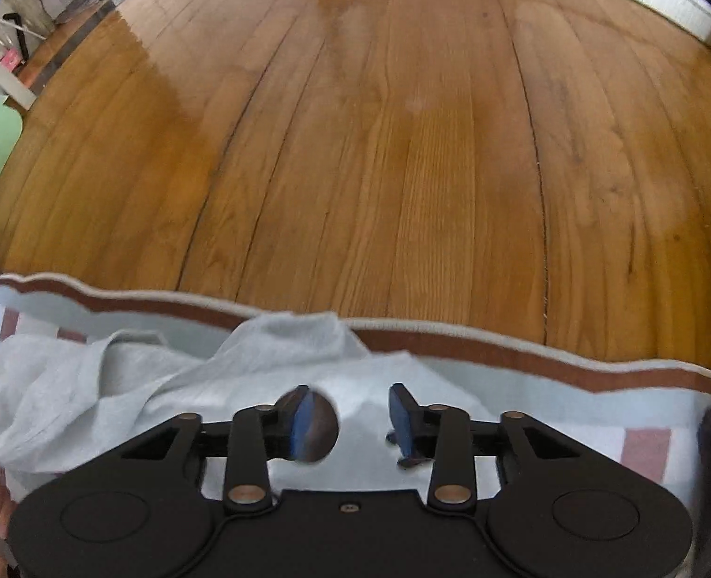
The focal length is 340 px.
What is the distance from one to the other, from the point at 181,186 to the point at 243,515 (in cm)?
39.8

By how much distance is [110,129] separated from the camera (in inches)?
17.09

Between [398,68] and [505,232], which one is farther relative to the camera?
[398,68]

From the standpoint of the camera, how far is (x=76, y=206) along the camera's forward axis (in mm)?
390

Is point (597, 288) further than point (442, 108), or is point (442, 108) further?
point (442, 108)

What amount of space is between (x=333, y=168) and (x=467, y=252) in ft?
0.513

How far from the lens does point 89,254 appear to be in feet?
1.163

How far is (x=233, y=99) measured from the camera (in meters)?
0.401

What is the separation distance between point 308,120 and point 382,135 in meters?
0.089

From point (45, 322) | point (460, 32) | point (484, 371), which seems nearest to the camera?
point (484, 371)

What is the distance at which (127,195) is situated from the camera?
14.74 inches

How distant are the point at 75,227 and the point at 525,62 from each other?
66.9 centimetres

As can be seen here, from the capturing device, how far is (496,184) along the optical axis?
31.4cm

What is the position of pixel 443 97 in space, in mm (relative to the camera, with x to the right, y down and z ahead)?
(103, -225, 358)

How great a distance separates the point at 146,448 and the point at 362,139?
349mm

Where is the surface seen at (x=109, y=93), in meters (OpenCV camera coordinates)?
(-0.474, -0.398, 0.483)

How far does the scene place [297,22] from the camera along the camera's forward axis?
0.452m

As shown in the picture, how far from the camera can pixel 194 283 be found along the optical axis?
0.317 meters

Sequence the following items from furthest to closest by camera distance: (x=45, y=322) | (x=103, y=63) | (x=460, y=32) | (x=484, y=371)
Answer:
(x=103, y=63)
(x=460, y=32)
(x=45, y=322)
(x=484, y=371)

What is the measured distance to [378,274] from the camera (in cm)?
29.8

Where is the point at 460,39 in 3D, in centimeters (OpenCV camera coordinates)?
(15.1, -36.2, 39.6)

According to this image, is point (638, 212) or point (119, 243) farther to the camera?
point (119, 243)

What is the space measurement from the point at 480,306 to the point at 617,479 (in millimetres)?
234
